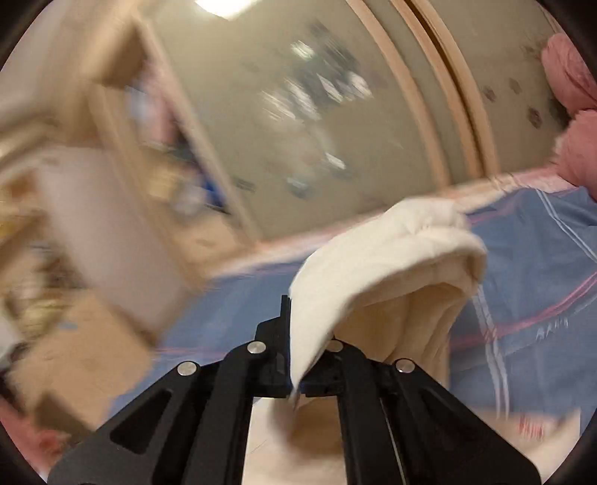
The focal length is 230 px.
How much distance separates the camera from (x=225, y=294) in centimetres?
71.1

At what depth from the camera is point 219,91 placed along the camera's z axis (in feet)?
2.331

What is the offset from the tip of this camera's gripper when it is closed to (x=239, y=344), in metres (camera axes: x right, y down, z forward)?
(-0.121, 0.178, 0.327)

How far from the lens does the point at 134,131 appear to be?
3.380 feet

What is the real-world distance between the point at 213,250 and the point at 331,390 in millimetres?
1312

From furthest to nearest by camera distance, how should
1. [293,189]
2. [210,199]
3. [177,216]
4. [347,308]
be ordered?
[177,216] → [210,199] → [293,189] → [347,308]

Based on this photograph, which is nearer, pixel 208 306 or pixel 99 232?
pixel 208 306

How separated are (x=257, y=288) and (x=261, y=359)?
22.51 inches

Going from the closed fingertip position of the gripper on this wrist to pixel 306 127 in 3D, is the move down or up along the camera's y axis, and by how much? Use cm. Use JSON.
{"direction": "up", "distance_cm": 44.5}

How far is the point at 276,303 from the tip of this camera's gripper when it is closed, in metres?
0.407

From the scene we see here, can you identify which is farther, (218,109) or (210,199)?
(210,199)

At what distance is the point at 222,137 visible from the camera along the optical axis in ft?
2.706

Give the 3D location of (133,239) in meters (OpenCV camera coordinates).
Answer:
(-1.238, -0.037, 1.455)

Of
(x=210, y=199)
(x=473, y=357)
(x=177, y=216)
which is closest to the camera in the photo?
(x=473, y=357)

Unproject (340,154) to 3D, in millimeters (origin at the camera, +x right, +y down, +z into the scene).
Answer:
(159, -316, 755)

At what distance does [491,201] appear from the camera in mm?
395

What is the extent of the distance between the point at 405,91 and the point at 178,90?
2.897 feet

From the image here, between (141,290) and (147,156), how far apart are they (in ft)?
3.280

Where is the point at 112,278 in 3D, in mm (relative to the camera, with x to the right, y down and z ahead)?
(-1346, 253, 1295)

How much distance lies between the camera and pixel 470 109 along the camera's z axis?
481mm

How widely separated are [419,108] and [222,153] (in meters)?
0.768

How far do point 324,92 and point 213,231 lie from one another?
88.7cm

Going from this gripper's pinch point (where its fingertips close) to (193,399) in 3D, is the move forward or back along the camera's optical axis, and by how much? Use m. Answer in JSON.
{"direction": "back", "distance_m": 0.076}

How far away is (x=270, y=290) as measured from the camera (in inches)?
23.09

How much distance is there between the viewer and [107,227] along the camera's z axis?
1.291 metres

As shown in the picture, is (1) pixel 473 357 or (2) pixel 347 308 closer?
(2) pixel 347 308

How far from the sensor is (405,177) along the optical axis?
0.730 m
